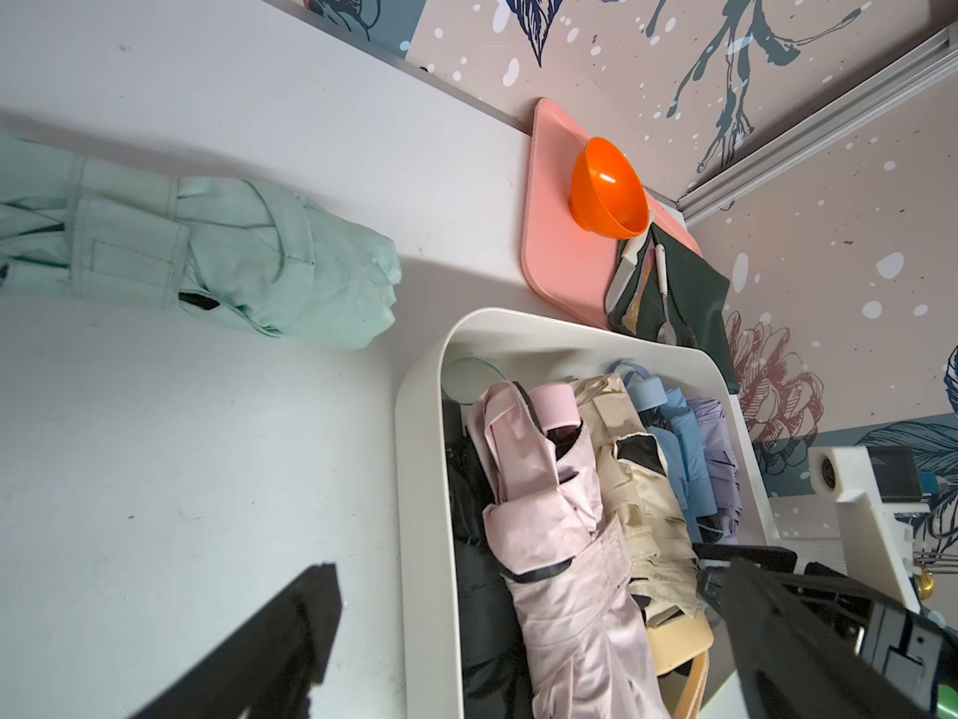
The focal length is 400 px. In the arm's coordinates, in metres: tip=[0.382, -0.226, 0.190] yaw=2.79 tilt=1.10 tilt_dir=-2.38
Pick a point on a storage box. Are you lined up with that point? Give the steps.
Storage box: pixel (541, 350)
Going straight down, the gripper lands at: (311, 570)
Error right in the picture ≈ 0.134 m
Error up in the picture ≈ 0.151 m
Picture right, in the arm's axes = (cos(yaw), sin(yaw)) = (cos(2.79), sin(2.79)) = (-0.939, 0.344)
Picture up, in the arm's axes = (-sin(yaw), cos(yaw)) = (-0.344, -0.939)
Move = error right × picture right + error up × picture up = 0.134 × (-0.939, 0.344) + 0.151 × (-0.344, -0.939) = (-0.178, -0.096) m
Goal = tip + move = (0.382, -0.226) + (-0.178, -0.096) = (0.204, -0.322) m
Distance to move = √((-0.178)² + (-0.096)²) = 0.202 m
Lined up (within 0.02 m)? 0.202 ≥ 0.02, so no
